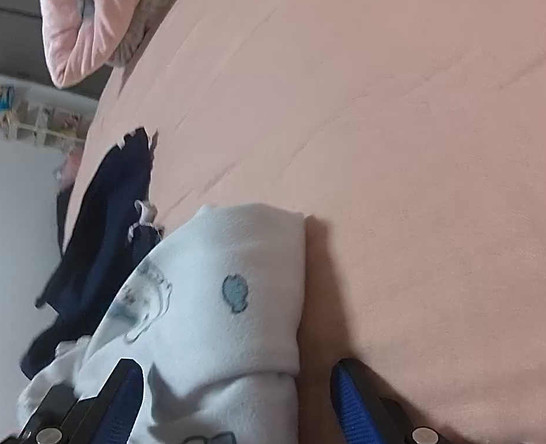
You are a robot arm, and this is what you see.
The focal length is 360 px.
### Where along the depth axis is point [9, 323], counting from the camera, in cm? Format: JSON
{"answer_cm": 168.1}

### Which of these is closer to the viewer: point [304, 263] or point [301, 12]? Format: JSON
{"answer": "point [304, 263]"}

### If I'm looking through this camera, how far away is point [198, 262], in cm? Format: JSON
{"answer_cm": 12.3}

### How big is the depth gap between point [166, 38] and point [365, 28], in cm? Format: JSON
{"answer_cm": 42.8}

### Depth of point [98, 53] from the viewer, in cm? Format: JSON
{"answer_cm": 73.8}

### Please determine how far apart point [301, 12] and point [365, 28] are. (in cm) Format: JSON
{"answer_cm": 7.4}

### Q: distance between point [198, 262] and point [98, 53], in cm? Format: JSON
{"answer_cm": 84.8}

